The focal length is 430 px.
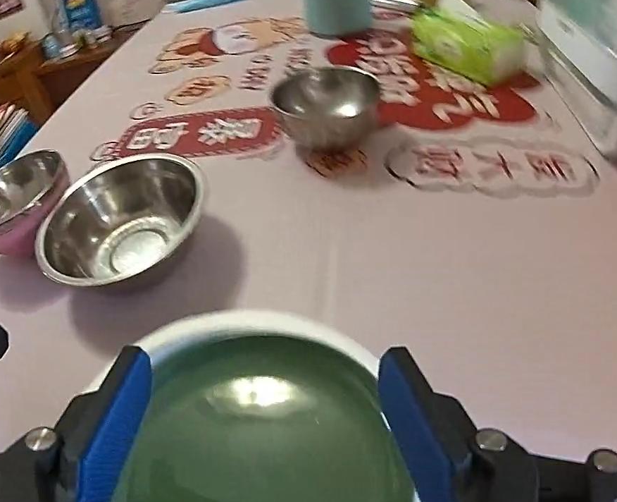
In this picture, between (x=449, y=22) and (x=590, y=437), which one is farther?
(x=449, y=22)

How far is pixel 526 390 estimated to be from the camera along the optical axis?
0.242 m

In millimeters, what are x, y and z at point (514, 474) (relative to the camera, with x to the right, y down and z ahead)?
(41, 43, 68)

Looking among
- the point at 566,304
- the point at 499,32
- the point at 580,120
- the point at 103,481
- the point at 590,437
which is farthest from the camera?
the point at 499,32

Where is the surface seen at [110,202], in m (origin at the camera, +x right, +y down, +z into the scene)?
(-0.184, -0.045, 0.370)

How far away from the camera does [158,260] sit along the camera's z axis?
0.283 metres

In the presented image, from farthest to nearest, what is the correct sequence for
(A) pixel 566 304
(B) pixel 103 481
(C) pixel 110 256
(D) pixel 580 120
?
1. (D) pixel 580 120
2. (C) pixel 110 256
3. (A) pixel 566 304
4. (B) pixel 103 481

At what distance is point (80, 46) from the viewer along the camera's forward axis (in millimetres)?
2024

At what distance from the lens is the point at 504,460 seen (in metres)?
0.073

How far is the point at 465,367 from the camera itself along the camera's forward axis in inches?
10.24

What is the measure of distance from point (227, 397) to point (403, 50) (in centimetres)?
54.9

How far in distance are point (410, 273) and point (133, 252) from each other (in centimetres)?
23.6

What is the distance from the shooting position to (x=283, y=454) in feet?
0.682

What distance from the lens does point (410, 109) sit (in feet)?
1.529

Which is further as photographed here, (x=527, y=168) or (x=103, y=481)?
(x=527, y=168)

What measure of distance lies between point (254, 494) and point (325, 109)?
1.148ft

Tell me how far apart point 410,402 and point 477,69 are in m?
0.507

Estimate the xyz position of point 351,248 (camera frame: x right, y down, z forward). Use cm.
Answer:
(3.4, -0.2, 33.8)

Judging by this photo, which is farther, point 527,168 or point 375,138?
point 375,138

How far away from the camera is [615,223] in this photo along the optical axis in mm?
323

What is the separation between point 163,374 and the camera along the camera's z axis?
0.240 meters

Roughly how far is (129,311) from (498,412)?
275 mm

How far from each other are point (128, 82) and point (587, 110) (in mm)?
665
